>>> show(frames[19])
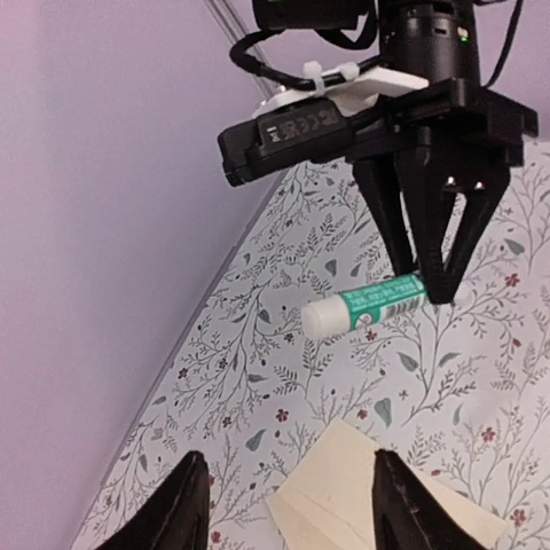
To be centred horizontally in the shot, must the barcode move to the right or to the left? left
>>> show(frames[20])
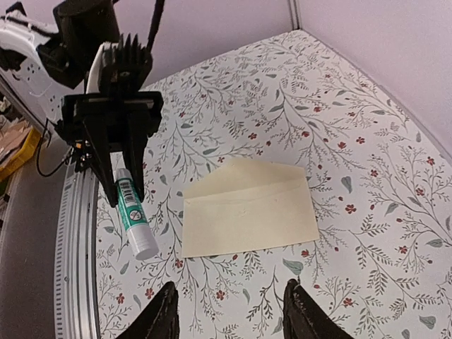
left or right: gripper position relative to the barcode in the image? right
